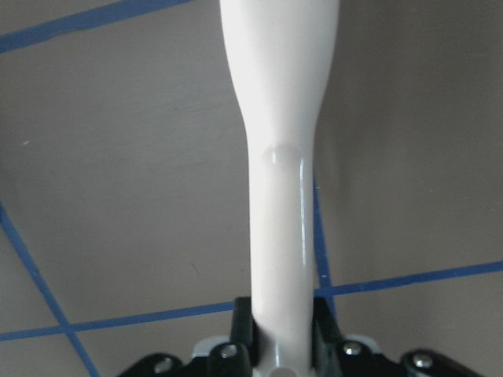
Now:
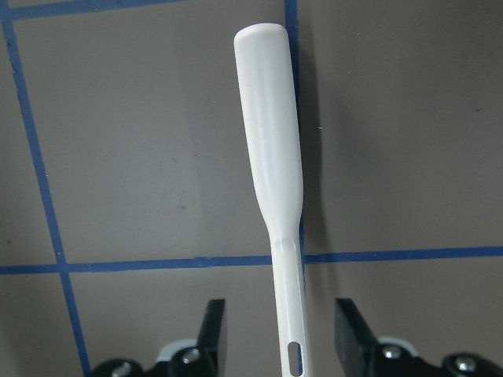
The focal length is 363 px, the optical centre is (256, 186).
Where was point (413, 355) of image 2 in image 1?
on the gripper
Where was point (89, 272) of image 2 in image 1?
[363, 293]
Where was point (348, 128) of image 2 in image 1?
out of view
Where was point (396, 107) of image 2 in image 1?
out of view
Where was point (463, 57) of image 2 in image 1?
out of view
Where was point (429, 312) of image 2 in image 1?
out of view
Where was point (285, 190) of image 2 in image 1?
out of view
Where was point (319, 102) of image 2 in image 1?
out of view
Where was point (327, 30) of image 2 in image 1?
out of view
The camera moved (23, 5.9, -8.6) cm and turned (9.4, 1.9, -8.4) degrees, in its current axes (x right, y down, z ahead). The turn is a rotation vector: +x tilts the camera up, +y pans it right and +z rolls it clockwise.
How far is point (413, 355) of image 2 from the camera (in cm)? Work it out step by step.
In image 1: it moves with the camera, so can't triangulate
Depth ≈ 11.2 cm
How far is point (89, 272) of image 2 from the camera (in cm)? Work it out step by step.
In image 1: (363, 293)
Lens distortion: small
Without the rotation = (363, 293) rotated by (-9.4, -1.9, 8.4) degrees = (335, 375)
Shift in x = 335 − 89 = 246 px
Pixels from centre = 335 − 256 = 79 px
Depth = (focal length × move right − pixels from centre × move ahead) / shift = (363 × 23 − 79 × (-8.6)) / 246 = (8349 − (-679.4)) / 246 = 9028.4 / 246 = 36.7 cm
